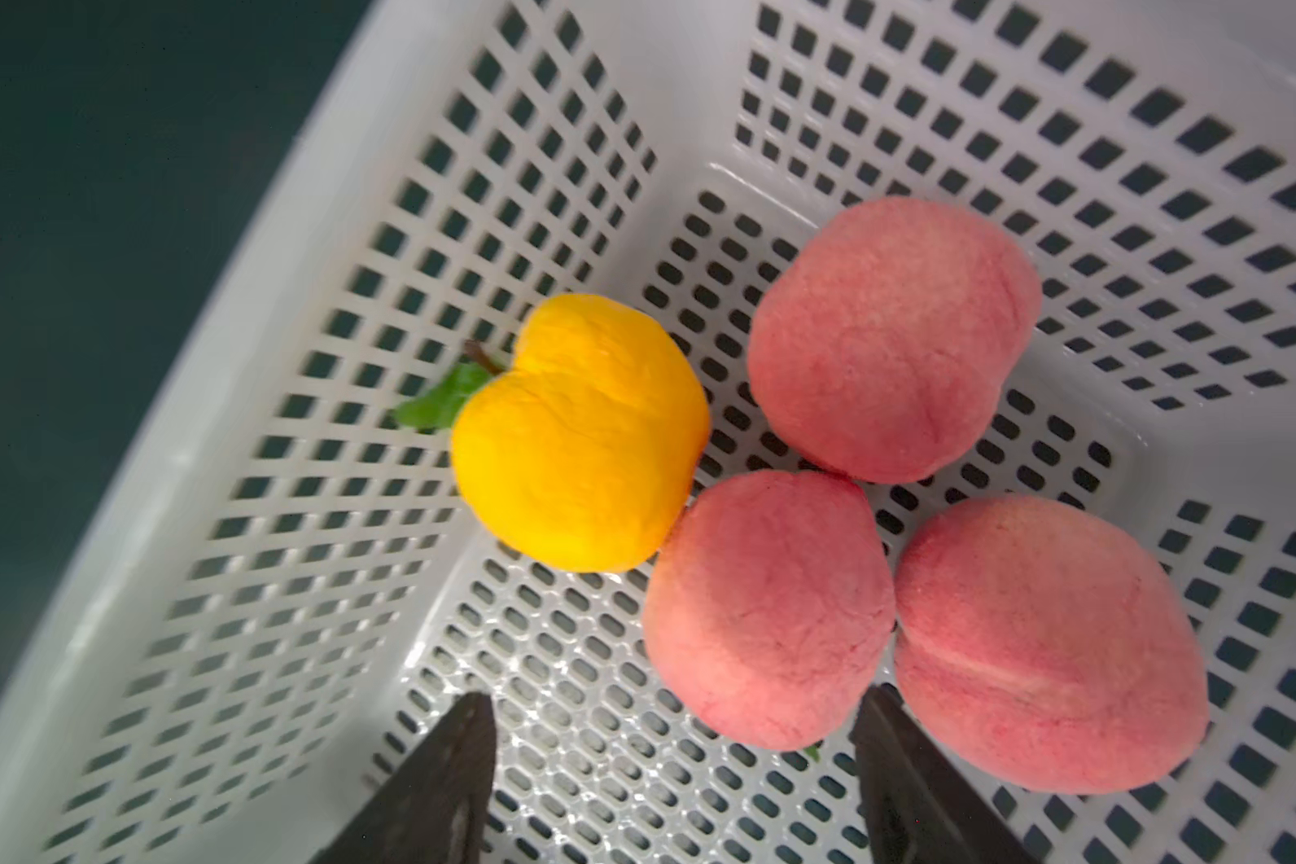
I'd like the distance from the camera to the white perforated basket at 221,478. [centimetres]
It's about 12.0 centimetres away.
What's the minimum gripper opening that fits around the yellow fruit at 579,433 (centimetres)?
Roughly 5.8 centimetres.
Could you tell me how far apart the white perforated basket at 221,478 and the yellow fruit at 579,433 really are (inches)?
I get 3.1 inches.
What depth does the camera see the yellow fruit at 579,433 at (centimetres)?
Approximately 13.5 centimetres.
